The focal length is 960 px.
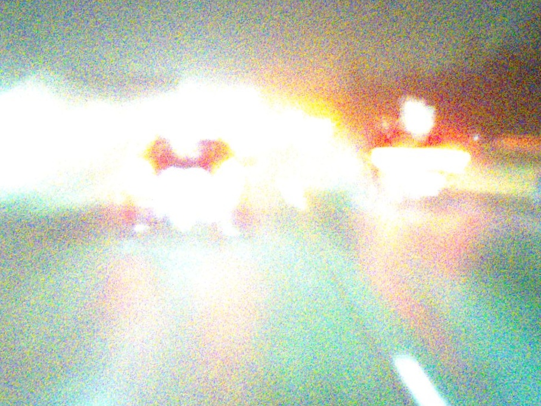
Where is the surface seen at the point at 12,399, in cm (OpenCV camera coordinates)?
(-141, 102, 538)

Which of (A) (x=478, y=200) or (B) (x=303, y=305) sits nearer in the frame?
(B) (x=303, y=305)

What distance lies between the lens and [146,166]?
37.2 feet

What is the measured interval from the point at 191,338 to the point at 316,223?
798 centimetres

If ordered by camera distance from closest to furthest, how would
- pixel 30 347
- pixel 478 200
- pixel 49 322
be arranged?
pixel 30 347 → pixel 49 322 → pixel 478 200

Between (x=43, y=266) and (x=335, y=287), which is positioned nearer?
(x=335, y=287)

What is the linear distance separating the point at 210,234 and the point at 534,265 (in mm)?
3733

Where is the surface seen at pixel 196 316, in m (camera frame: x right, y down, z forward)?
(-0.57, 0.83, 7.54)

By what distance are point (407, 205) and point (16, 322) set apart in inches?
417

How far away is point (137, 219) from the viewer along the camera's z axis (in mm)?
11388

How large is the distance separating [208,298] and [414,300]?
1.77 meters

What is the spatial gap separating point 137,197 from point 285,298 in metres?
3.63

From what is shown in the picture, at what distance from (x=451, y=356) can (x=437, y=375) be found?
1.89 ft

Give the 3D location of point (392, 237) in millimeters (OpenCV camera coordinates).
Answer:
(1616, 434, 12782)

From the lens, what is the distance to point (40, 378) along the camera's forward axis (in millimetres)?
5720

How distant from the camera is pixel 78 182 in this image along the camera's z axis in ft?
37.1

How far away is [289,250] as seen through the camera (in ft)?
37.1

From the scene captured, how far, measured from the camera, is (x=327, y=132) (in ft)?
223

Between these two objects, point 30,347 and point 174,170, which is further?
point 174,170

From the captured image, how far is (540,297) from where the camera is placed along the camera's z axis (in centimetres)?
859

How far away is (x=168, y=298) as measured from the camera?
27.4 ft

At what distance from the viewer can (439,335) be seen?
23.0 ft

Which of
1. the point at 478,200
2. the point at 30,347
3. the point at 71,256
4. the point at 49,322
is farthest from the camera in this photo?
the point at 478,200
